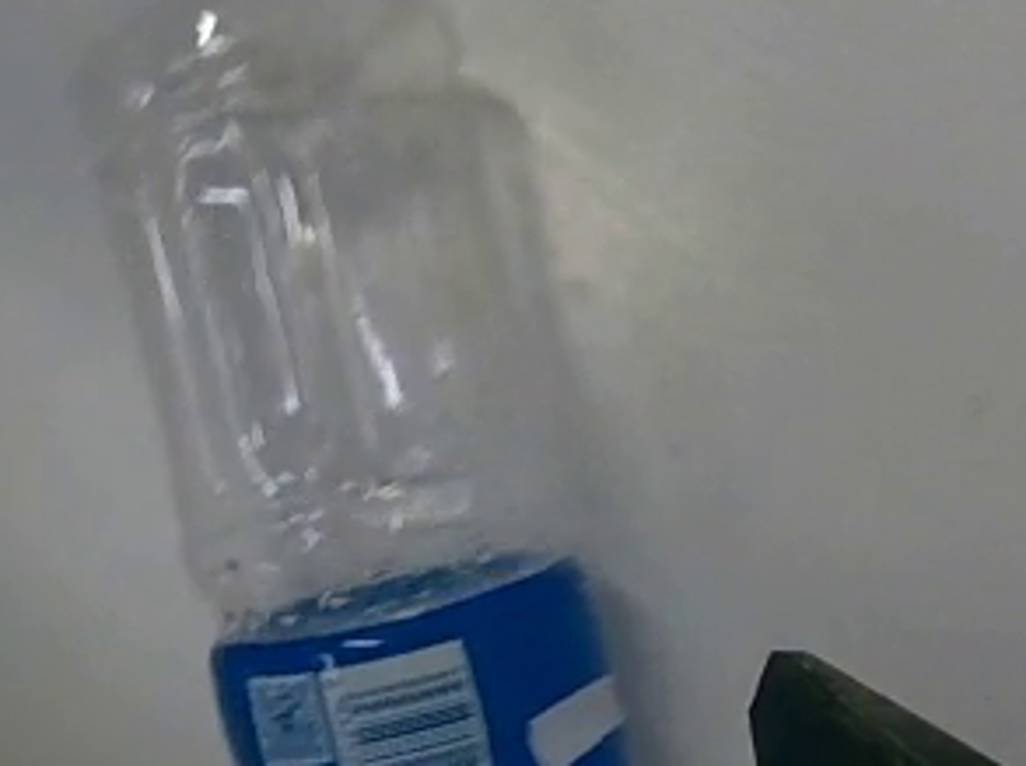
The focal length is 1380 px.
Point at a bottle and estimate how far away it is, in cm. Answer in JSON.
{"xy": [320, 197], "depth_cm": 25.9}
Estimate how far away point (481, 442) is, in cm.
25.4
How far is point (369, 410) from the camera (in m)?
0.259
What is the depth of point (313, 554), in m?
0.262
